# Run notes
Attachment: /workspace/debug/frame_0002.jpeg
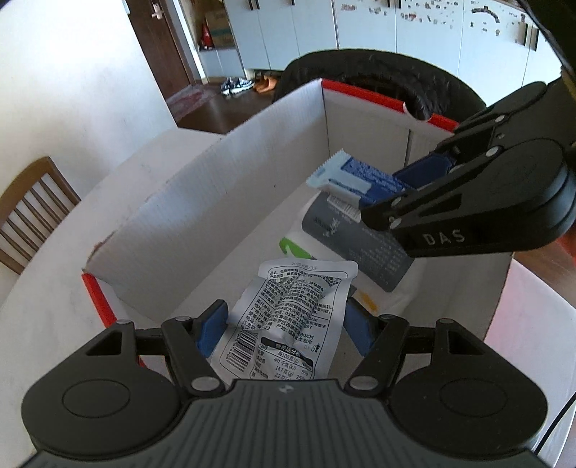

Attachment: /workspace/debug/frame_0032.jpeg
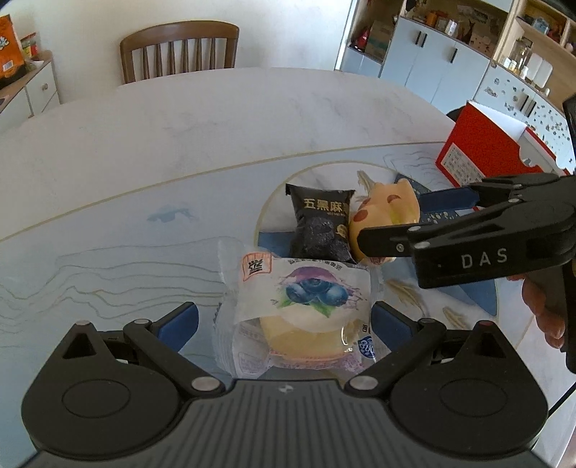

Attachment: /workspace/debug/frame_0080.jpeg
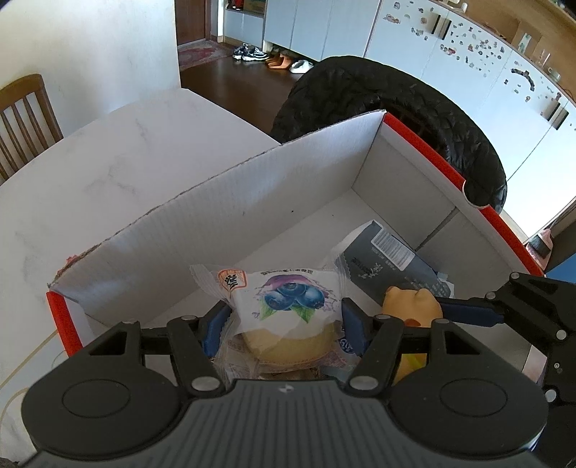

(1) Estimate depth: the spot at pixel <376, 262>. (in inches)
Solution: 7.5 inches
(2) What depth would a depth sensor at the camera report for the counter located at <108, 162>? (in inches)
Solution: 11.1 inches
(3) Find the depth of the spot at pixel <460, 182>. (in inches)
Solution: 7.0 inches
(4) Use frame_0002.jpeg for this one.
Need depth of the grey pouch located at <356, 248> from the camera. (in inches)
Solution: 7.7 inches
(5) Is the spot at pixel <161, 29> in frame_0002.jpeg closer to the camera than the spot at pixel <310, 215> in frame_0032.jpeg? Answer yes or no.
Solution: no
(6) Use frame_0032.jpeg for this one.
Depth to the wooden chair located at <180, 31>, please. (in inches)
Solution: 28.1 inches
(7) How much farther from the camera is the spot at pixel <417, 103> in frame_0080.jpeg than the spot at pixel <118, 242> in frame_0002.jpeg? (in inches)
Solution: 9.7 inches
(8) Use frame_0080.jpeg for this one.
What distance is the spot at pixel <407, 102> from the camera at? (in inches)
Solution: 16.3 inches
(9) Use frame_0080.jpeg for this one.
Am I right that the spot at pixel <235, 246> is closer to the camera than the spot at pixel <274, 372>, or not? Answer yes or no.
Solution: no
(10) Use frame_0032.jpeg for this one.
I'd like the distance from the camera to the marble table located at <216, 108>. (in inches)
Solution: 12.8 inches
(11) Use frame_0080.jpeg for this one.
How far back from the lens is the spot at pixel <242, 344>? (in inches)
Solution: 5.0 inches
